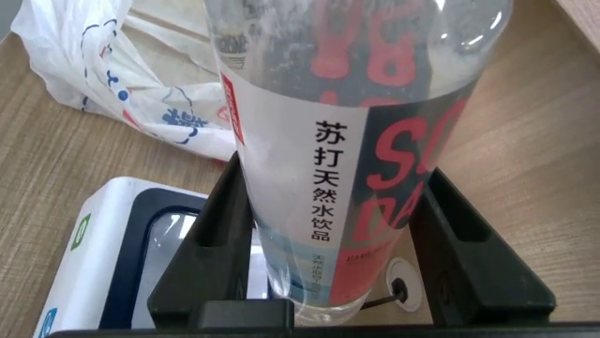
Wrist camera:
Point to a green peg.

not in frame

distance from camera to the bottle at column 356, row 140, in mm? No need to be exact.

58

